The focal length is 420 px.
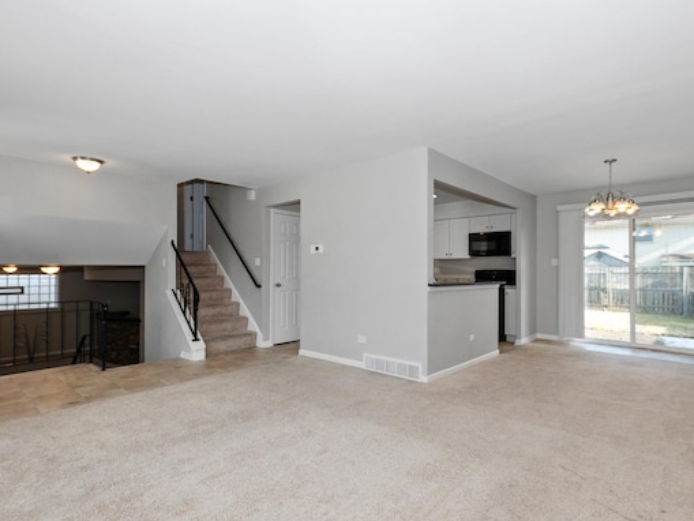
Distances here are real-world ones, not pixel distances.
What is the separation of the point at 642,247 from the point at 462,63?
5.32 m

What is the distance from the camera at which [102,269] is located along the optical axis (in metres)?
8.65

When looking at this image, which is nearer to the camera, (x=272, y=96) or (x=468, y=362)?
(x=272, y=96)

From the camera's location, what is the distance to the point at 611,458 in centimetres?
264

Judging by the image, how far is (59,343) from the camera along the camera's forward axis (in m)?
10.2

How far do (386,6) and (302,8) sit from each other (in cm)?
44

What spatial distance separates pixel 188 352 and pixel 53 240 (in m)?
2.36

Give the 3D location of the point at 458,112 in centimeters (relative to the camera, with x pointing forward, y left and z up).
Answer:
(352, -96, 127)

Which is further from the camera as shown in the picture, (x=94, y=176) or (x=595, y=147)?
(x=94, y=176)

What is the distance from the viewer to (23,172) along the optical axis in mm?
5145

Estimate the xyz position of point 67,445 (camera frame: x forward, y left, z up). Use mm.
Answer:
(3046, 1960, -1301)

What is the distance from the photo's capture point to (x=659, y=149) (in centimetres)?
444

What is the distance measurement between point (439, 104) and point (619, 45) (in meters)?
1.29

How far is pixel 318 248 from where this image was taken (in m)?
5.72

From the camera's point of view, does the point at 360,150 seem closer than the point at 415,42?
No

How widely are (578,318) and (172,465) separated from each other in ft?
21.0

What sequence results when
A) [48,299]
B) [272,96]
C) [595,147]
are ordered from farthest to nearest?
[48,299], [595,147], [272,96]

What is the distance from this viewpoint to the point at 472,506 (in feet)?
7.07

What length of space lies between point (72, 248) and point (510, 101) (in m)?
6.04

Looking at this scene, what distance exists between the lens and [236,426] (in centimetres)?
335

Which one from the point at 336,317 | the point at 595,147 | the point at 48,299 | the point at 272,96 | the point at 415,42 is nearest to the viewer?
the point at 415,42

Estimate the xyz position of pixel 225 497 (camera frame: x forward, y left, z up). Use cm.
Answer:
(232, 66, -129)

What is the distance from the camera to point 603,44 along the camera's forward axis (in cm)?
240
